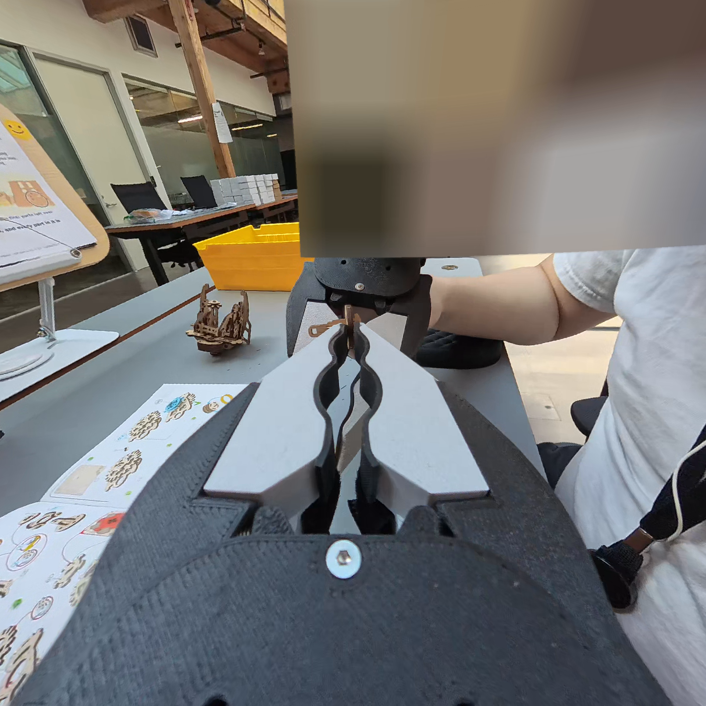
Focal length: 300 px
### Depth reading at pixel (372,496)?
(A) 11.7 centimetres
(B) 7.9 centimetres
(B)

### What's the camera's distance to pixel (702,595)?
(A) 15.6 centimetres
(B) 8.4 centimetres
(A)

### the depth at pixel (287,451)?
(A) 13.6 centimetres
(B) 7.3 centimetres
(B)

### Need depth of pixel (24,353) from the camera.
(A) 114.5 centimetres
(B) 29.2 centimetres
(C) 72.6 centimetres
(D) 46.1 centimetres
(D)

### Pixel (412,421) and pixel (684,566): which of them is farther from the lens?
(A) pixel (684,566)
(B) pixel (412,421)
(A)

